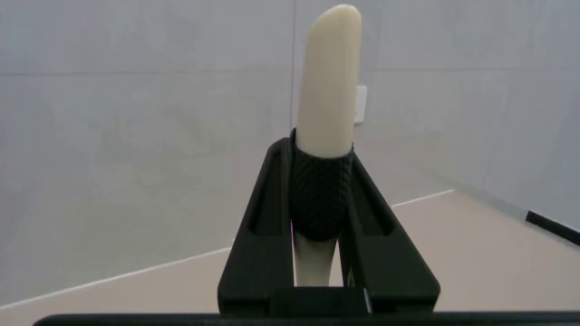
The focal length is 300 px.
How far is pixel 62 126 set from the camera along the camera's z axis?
43.6 centimetres

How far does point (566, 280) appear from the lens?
59.3cm

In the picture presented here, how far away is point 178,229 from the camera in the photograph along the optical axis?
0.58 m

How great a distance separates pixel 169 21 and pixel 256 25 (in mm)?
142

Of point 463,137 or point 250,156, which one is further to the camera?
point 463,137

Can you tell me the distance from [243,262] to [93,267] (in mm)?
600

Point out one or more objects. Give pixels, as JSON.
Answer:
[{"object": "cream handle", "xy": [328, 81]}]

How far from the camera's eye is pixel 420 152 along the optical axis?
31.16 inches

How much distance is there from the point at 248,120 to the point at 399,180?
46.7cm

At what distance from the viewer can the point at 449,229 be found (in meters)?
0.74

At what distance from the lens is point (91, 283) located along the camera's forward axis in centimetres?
54.0

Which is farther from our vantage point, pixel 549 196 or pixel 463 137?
pixel 549 196

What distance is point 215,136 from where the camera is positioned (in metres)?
0.55

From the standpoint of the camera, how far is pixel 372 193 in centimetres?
8.8

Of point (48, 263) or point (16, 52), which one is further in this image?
point (48, 263)

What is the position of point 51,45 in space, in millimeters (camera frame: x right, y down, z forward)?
(-321, -166, 397)

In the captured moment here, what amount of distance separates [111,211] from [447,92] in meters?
0.79

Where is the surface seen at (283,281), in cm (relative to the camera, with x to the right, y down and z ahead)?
(-0.1, 2.5, 6.6)
